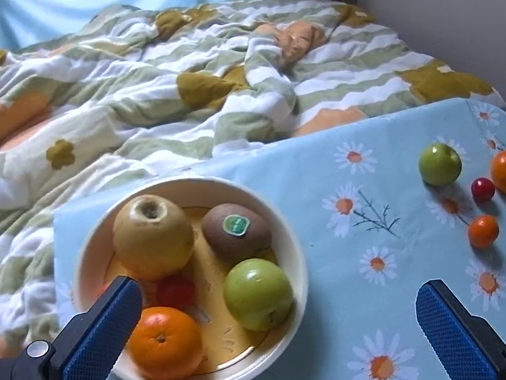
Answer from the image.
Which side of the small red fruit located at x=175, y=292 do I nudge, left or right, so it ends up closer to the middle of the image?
left
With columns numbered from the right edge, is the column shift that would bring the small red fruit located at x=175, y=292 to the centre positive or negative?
negative
